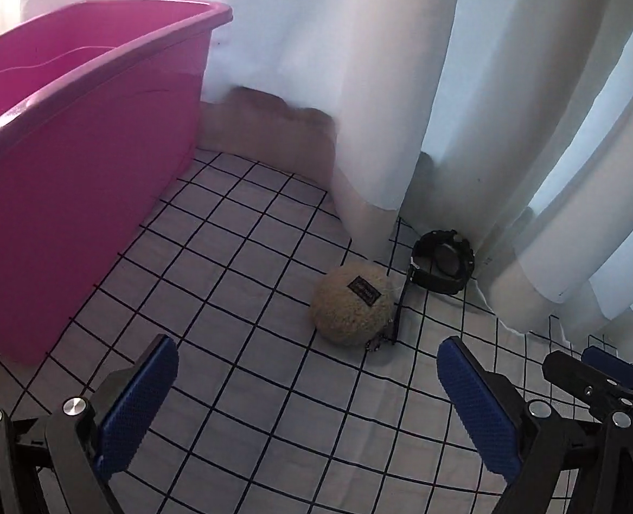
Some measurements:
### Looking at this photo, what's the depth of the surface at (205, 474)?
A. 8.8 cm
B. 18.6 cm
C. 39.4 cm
B.

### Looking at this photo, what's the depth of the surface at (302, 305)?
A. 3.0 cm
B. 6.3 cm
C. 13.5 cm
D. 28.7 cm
D.

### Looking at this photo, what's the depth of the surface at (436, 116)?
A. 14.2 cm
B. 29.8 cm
B.

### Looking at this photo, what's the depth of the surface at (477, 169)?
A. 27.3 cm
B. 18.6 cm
A.

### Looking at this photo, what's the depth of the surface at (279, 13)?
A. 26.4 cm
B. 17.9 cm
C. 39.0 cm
A.

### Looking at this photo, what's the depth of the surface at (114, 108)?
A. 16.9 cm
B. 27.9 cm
A.

